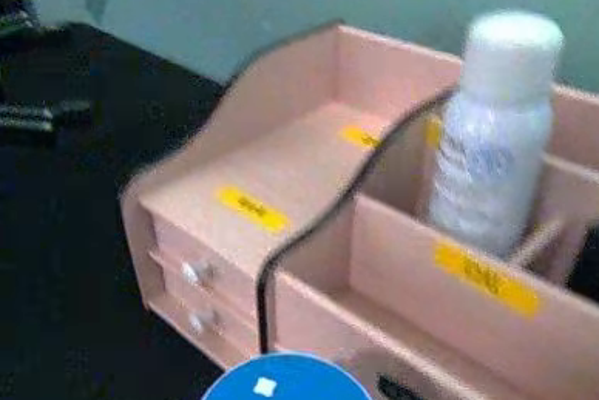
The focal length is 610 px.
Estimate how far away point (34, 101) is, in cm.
65.8
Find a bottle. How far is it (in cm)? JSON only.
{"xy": [497, 116], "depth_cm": 24.0}
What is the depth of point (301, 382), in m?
0.158
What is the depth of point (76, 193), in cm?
51.0
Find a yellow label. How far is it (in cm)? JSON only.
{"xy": [490, 280], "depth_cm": 26.1}
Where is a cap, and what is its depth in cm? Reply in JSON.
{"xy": [511, 47], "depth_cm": 22.4}
